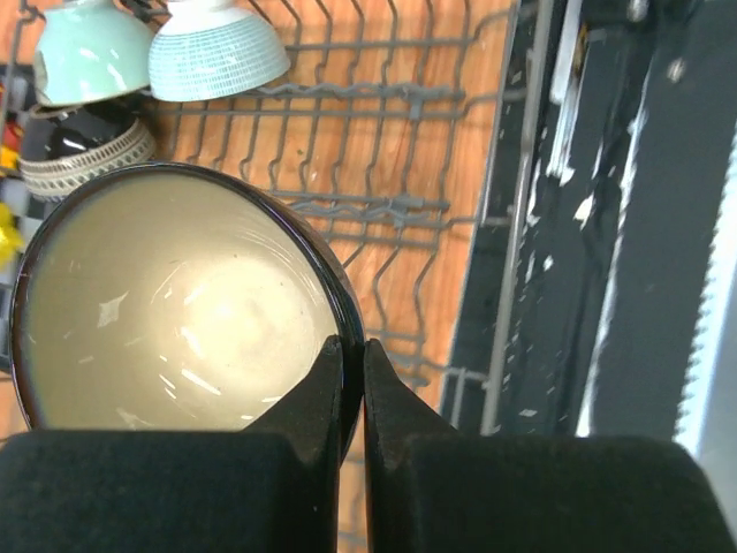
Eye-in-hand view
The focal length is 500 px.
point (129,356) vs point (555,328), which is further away Point (555,328)
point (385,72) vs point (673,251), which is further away Point (385,72)
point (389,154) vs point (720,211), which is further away Point (389,154)
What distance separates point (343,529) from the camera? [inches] Approx. 2.4 inches
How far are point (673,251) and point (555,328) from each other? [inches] Approx. 3.5 inches
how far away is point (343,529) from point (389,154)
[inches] Approx. 14.1 inches
